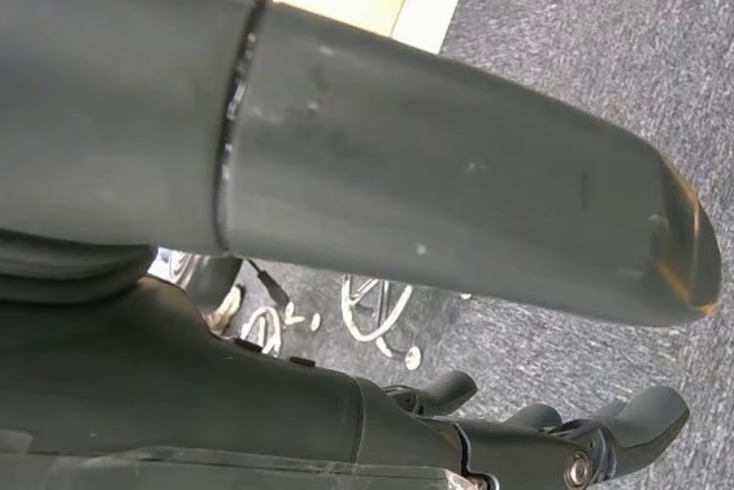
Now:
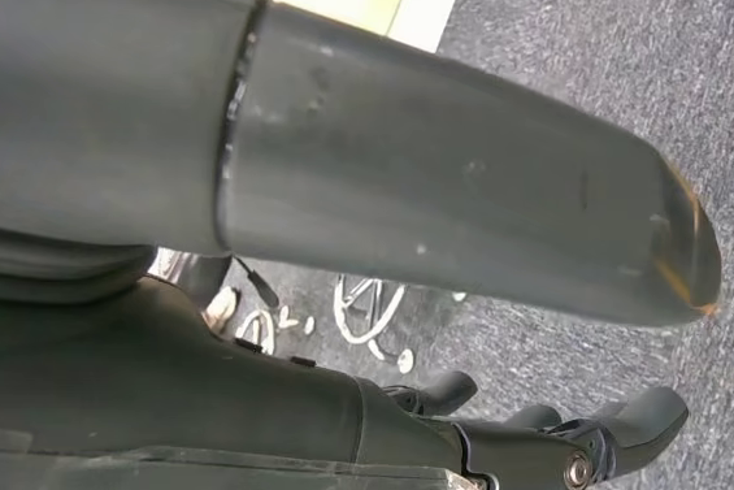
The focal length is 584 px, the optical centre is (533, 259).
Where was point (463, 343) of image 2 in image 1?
[470, 341]
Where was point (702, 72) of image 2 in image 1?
[709, 73]
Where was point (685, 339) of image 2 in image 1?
[692, 339]
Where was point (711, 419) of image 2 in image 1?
[718, 417]
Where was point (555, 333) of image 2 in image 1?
[562, 331]
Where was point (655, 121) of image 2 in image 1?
[662, 122]
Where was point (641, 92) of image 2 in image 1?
[647, 93]
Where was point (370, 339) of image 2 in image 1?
[378, 337]
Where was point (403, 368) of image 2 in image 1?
[410, 365]
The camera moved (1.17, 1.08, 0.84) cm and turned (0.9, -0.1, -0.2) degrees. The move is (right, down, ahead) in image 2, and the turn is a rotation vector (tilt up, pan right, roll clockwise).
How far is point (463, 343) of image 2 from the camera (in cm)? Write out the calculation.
In image 1: (470, 341)
Lens distortion: small
Corrected for the turn = (470, 341) rotated by (-0.9, 0.1, 0.2) degrees = (471, 350)
Disparity in x = 471 - 463 = 8 px, too small to triangulate
Estimated depth: about 88.4 cm
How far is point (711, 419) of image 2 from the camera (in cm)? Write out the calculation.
In image 1: (718, 417)
Lens distortion: small
Corrected for the turn = (718, 417) rotated by (-0.9, 0.1, 0.2) degrees = (719, 428)
Disparity in y = 428 - 419 = 9 px, too small to triangulate
Estimated depth: about 59.3 cm
